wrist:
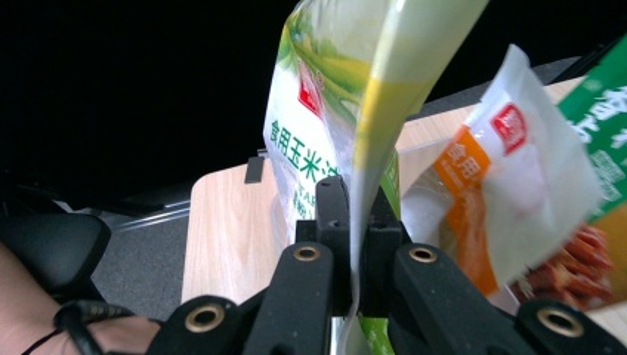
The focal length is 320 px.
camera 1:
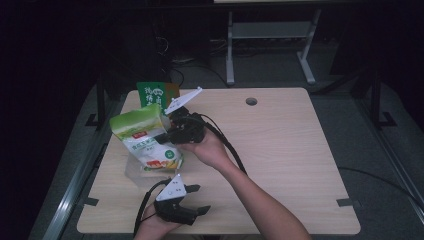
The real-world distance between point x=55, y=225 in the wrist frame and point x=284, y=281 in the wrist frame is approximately 389 mm.
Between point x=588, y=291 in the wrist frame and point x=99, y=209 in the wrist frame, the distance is 1358 mm.
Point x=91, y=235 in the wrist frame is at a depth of 333 mm.
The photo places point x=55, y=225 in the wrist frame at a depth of 340 mm.
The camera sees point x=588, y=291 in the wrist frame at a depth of 186 mm.
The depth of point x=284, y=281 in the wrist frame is 61 mm.
